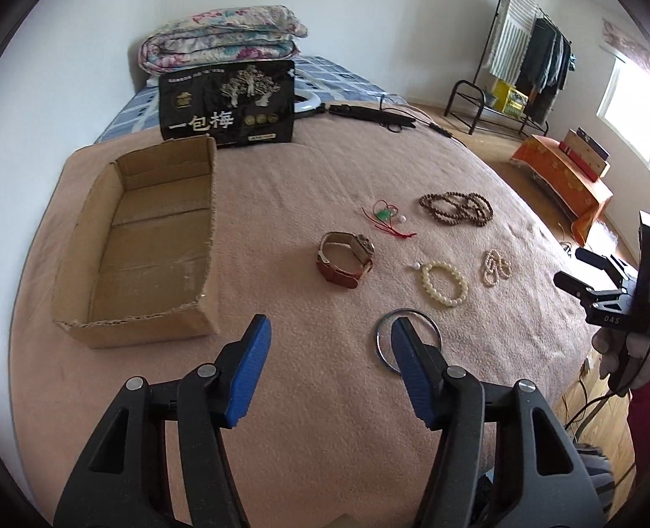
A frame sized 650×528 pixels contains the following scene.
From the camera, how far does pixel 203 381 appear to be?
66mm

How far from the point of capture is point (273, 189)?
33.4cm

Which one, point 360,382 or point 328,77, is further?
point 328,77

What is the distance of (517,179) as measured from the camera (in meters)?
1.25

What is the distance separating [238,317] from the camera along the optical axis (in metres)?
0.23

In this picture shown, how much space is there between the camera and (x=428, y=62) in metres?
1.46

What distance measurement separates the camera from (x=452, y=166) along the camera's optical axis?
455 millimetres

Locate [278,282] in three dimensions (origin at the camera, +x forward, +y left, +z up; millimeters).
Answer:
(252, 46, -18)

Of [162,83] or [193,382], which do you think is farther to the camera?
[162,83]

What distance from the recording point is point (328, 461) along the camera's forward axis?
0.16 metres

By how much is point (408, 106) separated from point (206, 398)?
0.85 meters

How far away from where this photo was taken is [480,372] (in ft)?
0.70

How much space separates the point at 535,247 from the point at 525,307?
158 mm

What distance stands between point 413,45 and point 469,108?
2.897ft

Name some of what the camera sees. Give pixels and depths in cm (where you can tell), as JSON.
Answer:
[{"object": "brown leather watch", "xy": [345, 259], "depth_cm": 27.8}, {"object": "blue bangle", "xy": [378, 341]}, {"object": "cream bead bracelet", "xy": [443, 283]}, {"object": "open cardboard box", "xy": [140, 243], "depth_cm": 24.9}, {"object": "pearl strand", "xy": [495, 268]}, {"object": "black printed bag", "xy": [228, 103], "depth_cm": 34.5}]

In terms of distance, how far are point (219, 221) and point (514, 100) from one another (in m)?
2.48

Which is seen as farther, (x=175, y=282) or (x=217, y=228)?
(x=217, y=228)

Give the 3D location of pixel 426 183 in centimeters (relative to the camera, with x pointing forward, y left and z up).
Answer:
(39.6, -17.1, 13.5)
